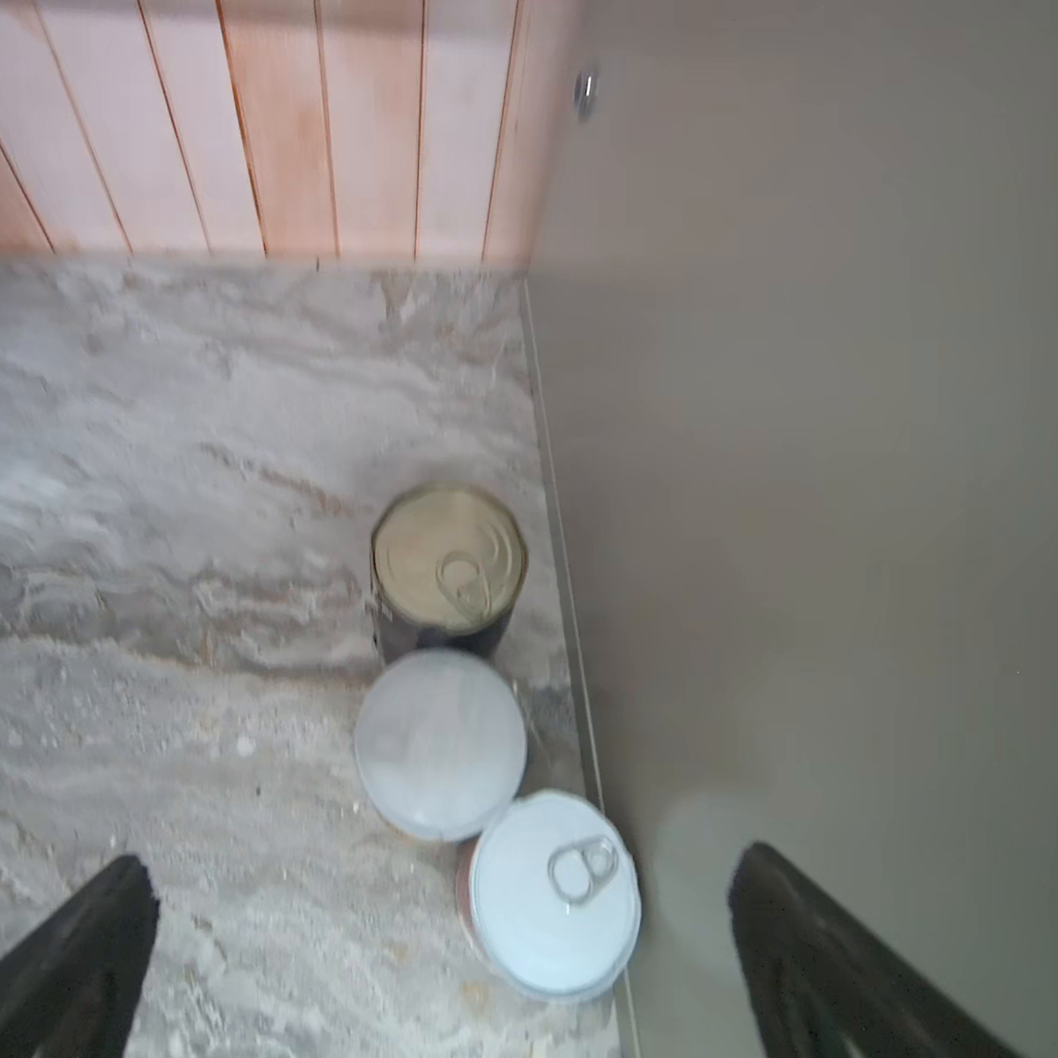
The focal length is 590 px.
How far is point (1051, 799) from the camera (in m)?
0.108
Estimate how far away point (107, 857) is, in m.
0.307
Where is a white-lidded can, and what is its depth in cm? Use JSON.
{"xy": [548, 883], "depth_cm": 26.1}
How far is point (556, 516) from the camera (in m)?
0.404
